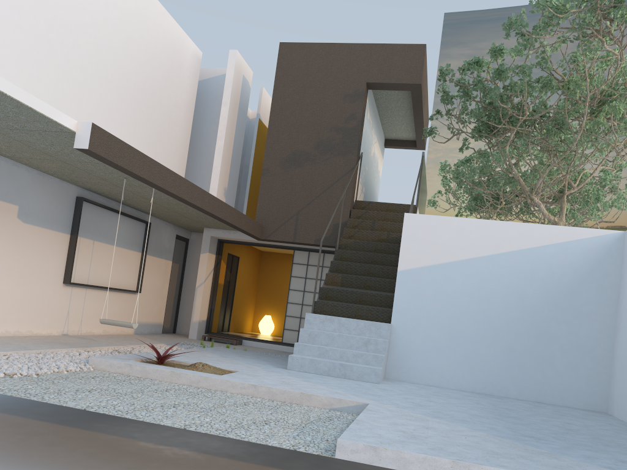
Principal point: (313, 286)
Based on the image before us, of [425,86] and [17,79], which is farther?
[425,86]

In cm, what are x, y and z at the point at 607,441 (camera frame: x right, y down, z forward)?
(242, 128, 446)

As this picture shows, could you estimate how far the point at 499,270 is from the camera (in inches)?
275

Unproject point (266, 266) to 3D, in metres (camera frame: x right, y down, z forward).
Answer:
(-1.19, -0.49, 13.59)

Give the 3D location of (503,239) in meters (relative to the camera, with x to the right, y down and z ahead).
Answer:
(2.46, -0.60, 7.01)

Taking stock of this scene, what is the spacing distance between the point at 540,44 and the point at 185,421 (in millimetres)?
7607

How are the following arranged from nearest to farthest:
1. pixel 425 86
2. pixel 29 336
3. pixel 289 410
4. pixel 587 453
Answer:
pixel 587 453
pixel 289 410
pixel 29 336
pixel 425 86

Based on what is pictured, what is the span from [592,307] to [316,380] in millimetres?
3586

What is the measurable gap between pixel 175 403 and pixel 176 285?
23.9 feet

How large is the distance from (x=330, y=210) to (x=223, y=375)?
16.5 ft

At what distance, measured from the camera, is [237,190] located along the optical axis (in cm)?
1377

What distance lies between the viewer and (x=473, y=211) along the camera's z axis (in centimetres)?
1539

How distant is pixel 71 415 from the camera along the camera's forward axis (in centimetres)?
609

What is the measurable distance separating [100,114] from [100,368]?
14.8 ft

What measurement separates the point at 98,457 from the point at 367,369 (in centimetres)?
313

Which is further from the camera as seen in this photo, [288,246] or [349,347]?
[288,246]

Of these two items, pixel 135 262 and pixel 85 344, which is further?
pixel 135 262

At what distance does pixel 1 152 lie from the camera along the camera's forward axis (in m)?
6.29

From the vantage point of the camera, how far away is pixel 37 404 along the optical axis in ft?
20.9

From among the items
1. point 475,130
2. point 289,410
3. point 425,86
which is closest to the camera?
point 289,410

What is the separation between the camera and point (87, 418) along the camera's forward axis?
6.04 m

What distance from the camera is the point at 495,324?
22.8 ft

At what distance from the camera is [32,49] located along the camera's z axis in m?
6.77
